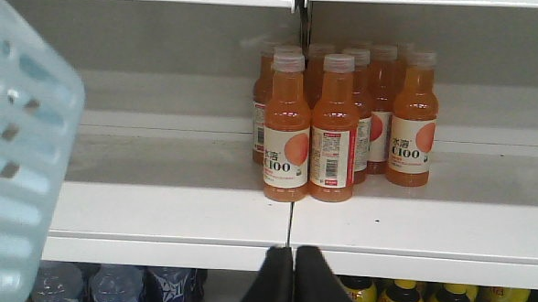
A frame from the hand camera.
**Question:** Which vertical adjustment, up or down in the camera picture, aims the jaws straight at the basket at pixel [41, 89]?
**Answer:** Up.

**Question:** If the hand keeps moving straight where it points, how far until the fingertips are level with the basket at pixel [41, 89]?
**Answer:** 144 millimetres.

**Question:** gripper has to go right for the basket at pixel [41, 89]?
**Answer:** No.

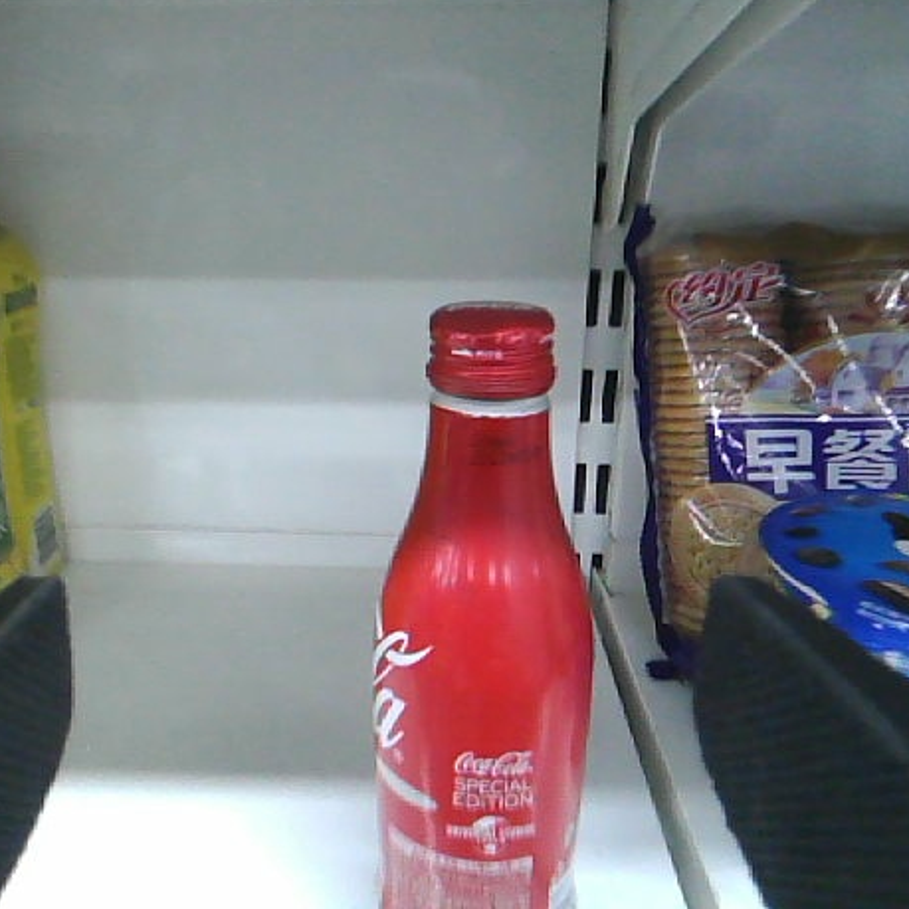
**Question:** If the hand keeps moving straight where it points, how far until the fingertips are level with the coke at pixel [482, 622]?
**Answer:** 91 millimetres.

**Question:** gripper has to go right for the coke at pixel [482, 622]?
**Answer:** Yes.

